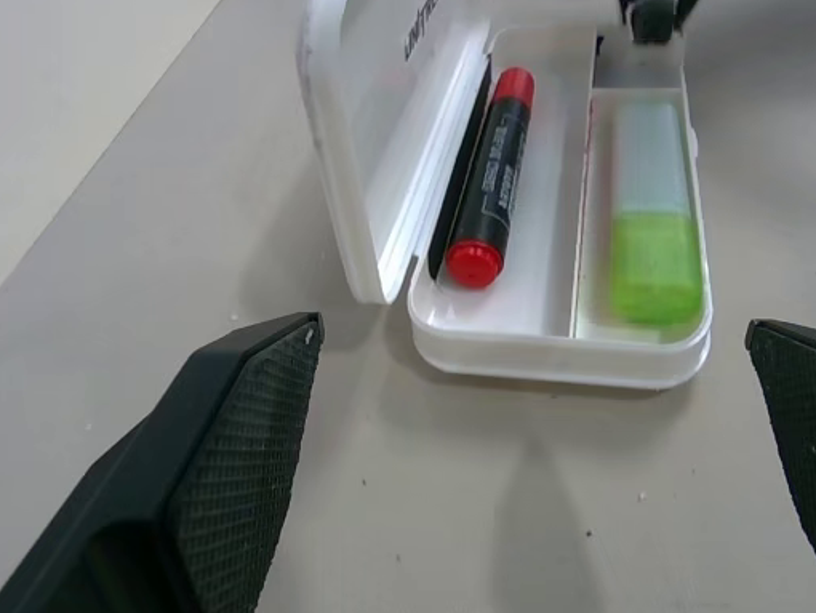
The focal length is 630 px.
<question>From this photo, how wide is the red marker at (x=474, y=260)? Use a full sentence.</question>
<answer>The real-world width of the red marker at (x=474, y=260) is close to 1.7 cm.</answer>
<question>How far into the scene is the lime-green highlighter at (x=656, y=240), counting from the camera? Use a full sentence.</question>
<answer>The lime-green highlighter at (x=656, y=240) lies at roughly 20.1 cm from the camera.</answer>
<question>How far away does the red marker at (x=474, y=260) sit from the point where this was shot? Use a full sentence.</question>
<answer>Seen from the camera, the red marker at (x=474, y=260) lies at a depth of 20.2 cm.</answer>
